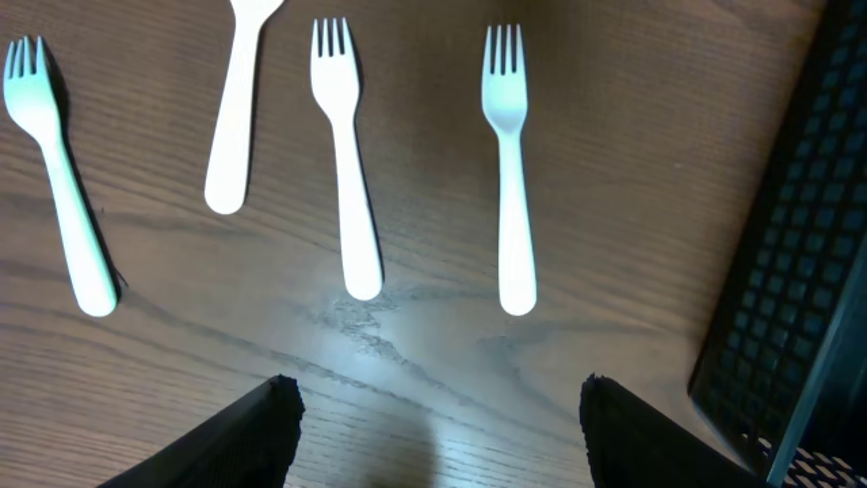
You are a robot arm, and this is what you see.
Prompt: How much more forward travel do the fingers need to be level with the spoon handle at (x=233, y=122)?
Response: Looks like 7.1 in.

Prompt: Give the horizontal offset in the image from the fingertips to the spoon handle at (x=233, y=122).
Response: Looks like 4.5 in left.

Prompt: What's the vertical misalignment between the gripper heading and the spoon handle at (x=233, y=122), seen in the wrist cam?
Response: That's 1.0 in up, gripper frame.

